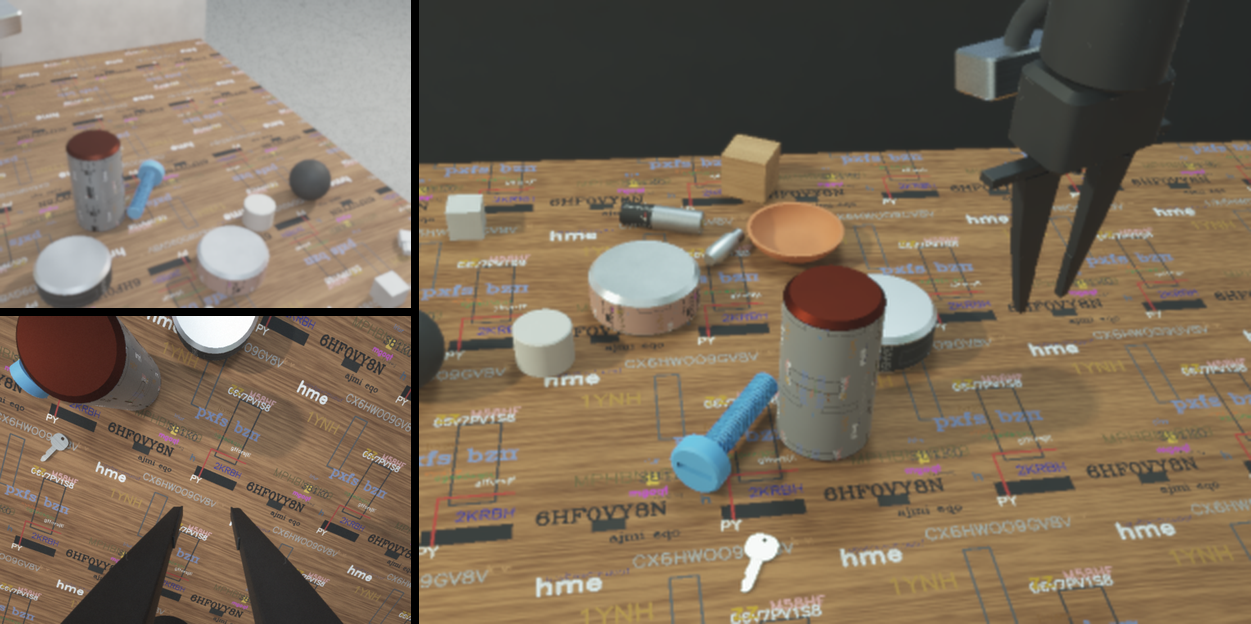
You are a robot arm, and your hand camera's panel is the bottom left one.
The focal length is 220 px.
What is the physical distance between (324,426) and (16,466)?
1.244 feet

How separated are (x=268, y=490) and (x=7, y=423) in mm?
325

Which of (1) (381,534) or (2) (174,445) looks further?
(1) (381,534)

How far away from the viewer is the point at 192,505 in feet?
0.926

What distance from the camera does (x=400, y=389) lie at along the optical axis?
0.827 feet

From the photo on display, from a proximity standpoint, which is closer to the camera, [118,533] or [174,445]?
[174,445]

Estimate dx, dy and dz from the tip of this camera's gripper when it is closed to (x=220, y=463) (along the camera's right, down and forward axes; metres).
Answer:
(0.018, -0.032, 0.144)

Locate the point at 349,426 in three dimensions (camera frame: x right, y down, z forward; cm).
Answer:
(17.3, -5.3, 26.1)

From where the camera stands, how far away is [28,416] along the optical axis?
0.837 ft

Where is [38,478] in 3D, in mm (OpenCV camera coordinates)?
(-208, 10, 272)

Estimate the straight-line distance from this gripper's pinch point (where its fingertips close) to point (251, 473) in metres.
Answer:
0.159

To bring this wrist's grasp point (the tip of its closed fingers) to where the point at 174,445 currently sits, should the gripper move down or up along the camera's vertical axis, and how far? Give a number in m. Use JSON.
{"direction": "up", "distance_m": 0.053}

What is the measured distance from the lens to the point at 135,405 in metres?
0.212

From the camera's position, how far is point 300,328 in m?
0.237

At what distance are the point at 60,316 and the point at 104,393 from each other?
0.046m

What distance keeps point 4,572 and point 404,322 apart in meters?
0.584

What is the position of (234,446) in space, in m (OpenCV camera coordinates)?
(0.036, -0.029, 0.265)

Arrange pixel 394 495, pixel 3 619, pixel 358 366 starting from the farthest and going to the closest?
pixel 3 619 > pixel 394 495 > pixel 358 366

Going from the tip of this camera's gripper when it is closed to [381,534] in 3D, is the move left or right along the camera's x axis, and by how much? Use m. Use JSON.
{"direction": "right", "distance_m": 0.238}

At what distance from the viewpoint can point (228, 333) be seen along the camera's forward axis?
206 millimetres

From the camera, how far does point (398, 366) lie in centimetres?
24.7

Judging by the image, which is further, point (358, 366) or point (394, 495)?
point (394, 495)

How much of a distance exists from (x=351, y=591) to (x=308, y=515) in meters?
0.141

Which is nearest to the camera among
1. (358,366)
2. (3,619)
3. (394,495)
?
(358,366)

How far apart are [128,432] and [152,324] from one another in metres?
0.120

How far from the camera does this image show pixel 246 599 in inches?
12.42

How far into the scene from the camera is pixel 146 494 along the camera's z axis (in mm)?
278
